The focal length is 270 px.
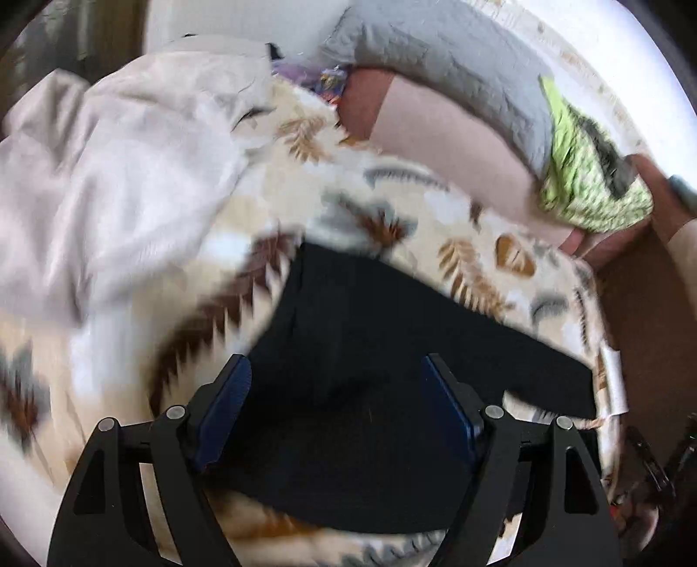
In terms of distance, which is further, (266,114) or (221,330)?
(266,114)

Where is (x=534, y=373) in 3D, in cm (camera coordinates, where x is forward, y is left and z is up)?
(27.7, -27.4, -12.1)

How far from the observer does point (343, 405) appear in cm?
19.2

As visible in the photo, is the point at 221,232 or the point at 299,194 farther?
the point at 299,194

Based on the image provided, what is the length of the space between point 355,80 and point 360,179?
0.296 m

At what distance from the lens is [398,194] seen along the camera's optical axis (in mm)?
399

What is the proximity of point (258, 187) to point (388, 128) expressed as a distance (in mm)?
360

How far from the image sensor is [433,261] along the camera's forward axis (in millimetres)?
341

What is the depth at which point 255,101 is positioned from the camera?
0.409 m

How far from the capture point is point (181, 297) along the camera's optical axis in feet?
0.654

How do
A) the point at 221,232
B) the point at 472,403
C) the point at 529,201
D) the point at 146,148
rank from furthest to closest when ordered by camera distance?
the point at 529,201, the point at 221,232, the point at 146,148, the point at 472,403

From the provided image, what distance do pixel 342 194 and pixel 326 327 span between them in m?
0.193

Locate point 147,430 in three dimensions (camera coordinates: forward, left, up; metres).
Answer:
(0.062, 0.061, -0.047)

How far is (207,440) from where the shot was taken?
0.212 ft

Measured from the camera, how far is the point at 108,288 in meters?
0.157

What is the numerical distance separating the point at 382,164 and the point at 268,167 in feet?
0.732

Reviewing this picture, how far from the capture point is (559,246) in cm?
56.1

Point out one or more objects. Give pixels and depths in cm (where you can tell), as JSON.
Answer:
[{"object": "crumpled beige garment", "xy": [113, 175]}, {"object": "leaf-patterned blanket", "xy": [470, 244], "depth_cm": 39.5}, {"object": "grey pillow", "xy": [435, 57]}]
